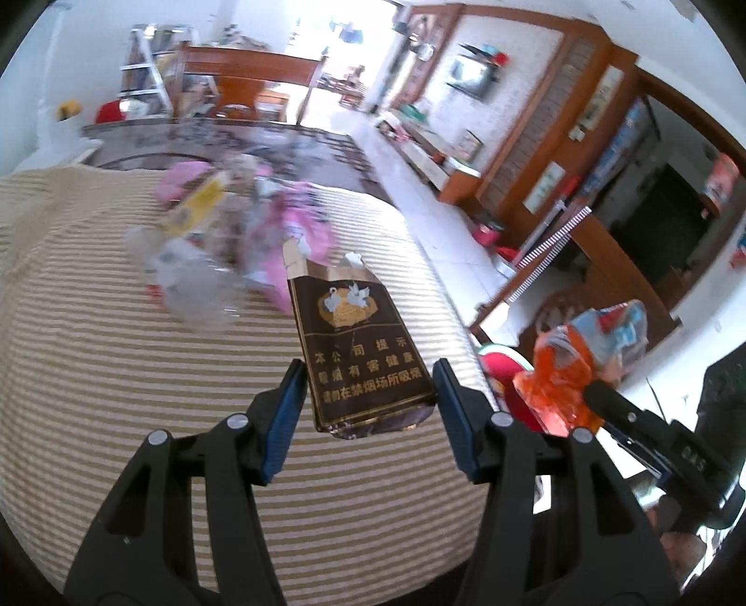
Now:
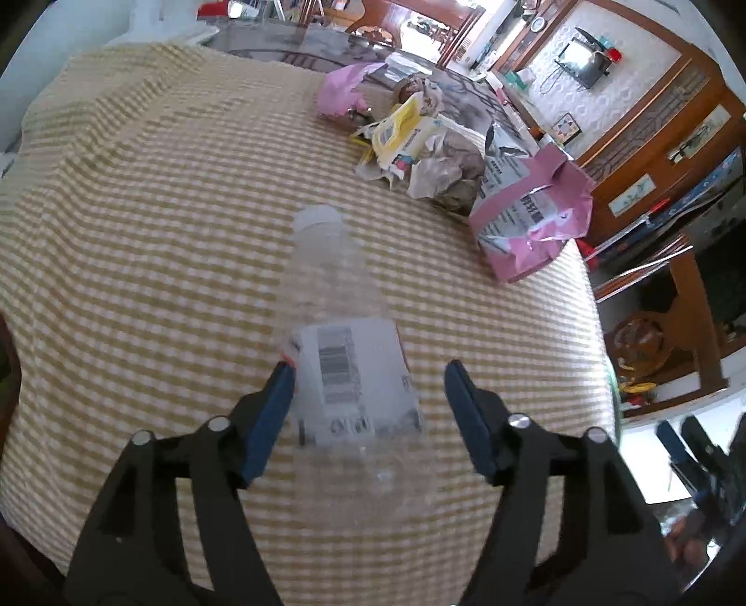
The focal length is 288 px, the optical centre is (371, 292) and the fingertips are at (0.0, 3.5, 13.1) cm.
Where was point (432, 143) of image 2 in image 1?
[217, 213]
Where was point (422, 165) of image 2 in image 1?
[206, 236]
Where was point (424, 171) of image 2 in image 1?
[209, 239]
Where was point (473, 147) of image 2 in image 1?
[241, 205]
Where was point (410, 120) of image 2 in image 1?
[211, 199]
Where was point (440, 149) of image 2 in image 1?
[220, 217]
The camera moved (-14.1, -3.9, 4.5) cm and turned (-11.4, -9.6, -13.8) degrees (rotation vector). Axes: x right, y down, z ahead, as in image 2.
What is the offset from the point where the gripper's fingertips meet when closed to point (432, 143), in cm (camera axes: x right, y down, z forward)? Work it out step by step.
In image 1: (217, 213)
Lens distortion: too large to triangulate
Depth by eye ≈ 22.1 cm
Right of the camera ≈ 5.3 cm
Down from the camera ≈ -12.9 cm
From the fingertips = (right, down, depth) − fingertips = (5.3, -12.9, 22.1) − (0.0, 3.5, 13.1) = (5.3, -16.4, 9.0) cm
Between the fingers? no
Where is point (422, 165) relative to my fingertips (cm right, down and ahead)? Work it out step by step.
In image 1: (206, 236)
Lens distortion: too large to triangulate
Depth by eye ≈ 21.9 cm
Right of the camera ≈ 4.2 cm
Down from the camera ≈ -10.6 cm
From the fingertips = (right, down, depth) − fingertips = (4.2, -10.6, 21.9) − (0.0, 3.5, 13.1) = (4.2, -14.1, 8.8) cm
Between the fingers? no
